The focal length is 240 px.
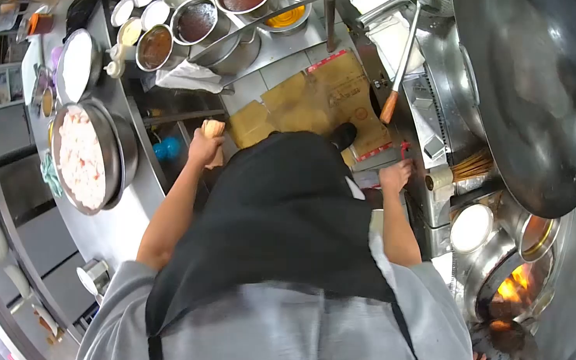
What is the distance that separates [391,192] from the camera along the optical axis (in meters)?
0.628

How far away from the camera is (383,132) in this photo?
4.374 ft

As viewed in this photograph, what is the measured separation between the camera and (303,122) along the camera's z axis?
1401mm

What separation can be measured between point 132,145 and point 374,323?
794 millimetres

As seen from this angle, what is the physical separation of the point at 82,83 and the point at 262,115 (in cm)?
104.2

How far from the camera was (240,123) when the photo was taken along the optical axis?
1.459m

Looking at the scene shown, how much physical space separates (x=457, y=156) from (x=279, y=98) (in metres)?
1.042

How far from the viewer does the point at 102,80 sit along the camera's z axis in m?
0.641

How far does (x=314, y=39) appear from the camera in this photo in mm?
1068

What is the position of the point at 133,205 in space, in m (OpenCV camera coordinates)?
(-0.719, 0.110, 0.946)

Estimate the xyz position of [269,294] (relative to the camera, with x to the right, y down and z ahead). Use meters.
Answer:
(-0.014, 0.091, 0.175)

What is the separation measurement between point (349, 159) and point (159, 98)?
43.82 inches

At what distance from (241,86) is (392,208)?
47.13 inches

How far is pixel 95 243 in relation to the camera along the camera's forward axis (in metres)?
0.960

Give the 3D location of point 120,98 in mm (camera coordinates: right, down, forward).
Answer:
(-596, -313, 677)

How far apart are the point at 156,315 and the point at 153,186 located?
0.682 metres

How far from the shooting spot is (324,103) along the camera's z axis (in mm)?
1362

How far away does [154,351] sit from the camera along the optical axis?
0.121 meters
